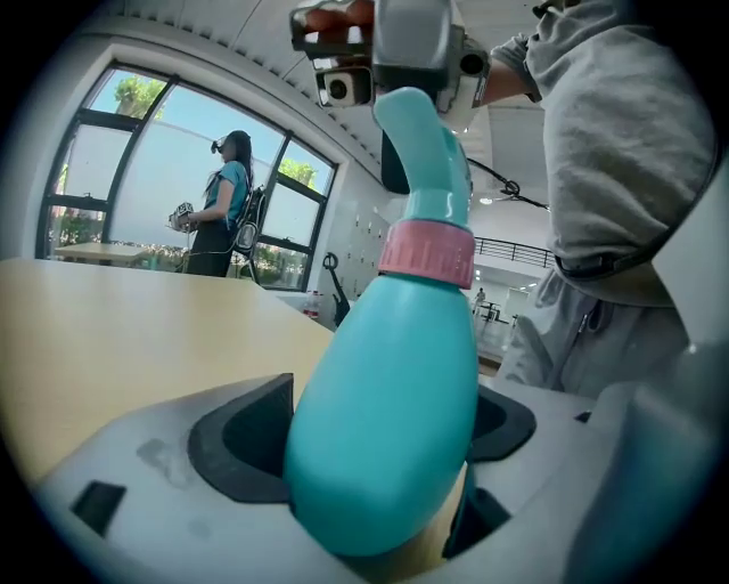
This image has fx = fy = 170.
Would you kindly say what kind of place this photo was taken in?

A bright indoor room with large windows

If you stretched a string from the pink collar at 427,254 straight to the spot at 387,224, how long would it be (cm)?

300

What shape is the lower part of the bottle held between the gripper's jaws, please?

It is rounded and egg-like, narrowing towards the top.

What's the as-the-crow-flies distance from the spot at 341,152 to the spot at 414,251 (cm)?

301

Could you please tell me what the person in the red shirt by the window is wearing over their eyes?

The person by the window is actually wearing a blue shirt, and there is a headset over their eyes.

